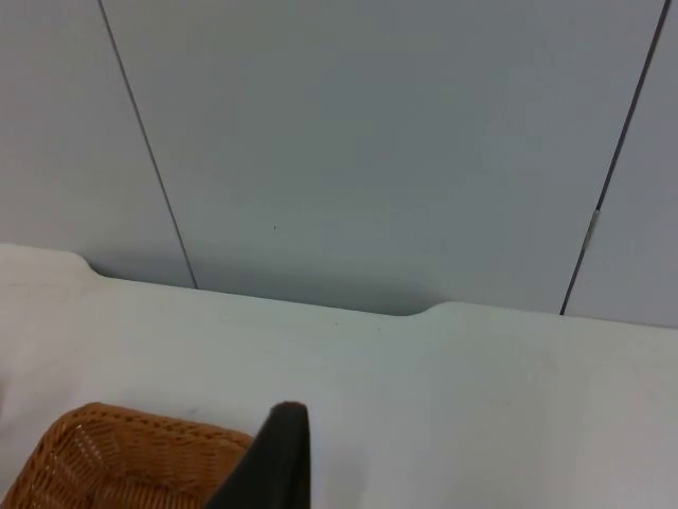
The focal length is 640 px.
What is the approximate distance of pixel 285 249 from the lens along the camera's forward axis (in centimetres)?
66.8

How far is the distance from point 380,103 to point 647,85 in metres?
0.187

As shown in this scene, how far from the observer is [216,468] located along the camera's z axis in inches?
20.95

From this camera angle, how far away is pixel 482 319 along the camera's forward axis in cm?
65.6

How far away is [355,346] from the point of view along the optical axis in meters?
0.642

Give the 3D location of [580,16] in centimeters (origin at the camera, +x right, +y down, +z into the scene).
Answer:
(15.4, -16.4, 41.6)

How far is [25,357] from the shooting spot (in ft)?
2.157

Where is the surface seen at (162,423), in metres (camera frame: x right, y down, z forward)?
(-0.141, 0.122, 0.524)

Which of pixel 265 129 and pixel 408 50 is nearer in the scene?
pixel 408 50

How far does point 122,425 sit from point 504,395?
13.20 inches

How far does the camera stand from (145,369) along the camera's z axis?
0.639m

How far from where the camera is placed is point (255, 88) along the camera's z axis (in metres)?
0.524

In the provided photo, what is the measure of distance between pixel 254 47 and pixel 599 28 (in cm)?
24.4

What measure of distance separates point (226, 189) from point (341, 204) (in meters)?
0.114

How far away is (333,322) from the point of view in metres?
0.664

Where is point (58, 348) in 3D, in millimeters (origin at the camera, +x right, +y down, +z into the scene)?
(-284, 77, 664)

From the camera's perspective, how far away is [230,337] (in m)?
0.660

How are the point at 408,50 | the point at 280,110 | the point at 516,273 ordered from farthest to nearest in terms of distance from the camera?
the point at 516,273, the point at 280,110, the point at 408,50

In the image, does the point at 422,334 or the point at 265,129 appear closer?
the point at 265,129

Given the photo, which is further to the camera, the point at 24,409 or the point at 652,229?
the point at 24,409

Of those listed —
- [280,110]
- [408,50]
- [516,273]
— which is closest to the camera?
[408,50]

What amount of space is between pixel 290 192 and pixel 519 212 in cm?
20.7

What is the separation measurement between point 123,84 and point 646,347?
53.5 cm
